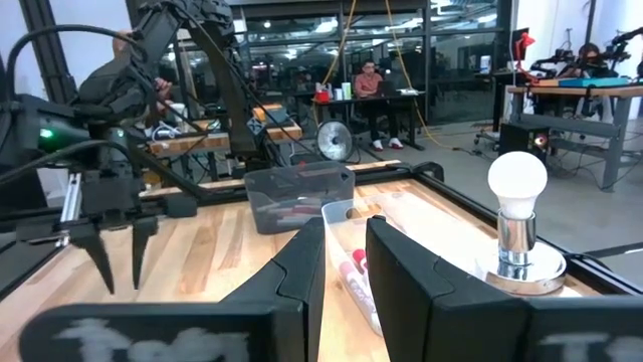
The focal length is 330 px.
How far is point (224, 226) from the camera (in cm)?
62.0
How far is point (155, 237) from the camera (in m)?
0.595
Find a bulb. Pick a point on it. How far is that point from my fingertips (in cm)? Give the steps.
Where the fingertips would meet: pixel (352, 234), depth: about 10.9 cm
Bulb: pixel (516, 177), depth: about 35.6 cm
Forward = object depth - fingertip depth = 35.6 - 10.9 = 24.7 cm
Right of the fingertips: about 20.5 cm
Down from the fingertips: about -1.9 cm
Distance = sqrt(forward^2 + right^2 + down^2) = sqrt(24.7^2 + 20.5^2 + (-1.9)^2) = 32.2 cm
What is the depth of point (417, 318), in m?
0.066
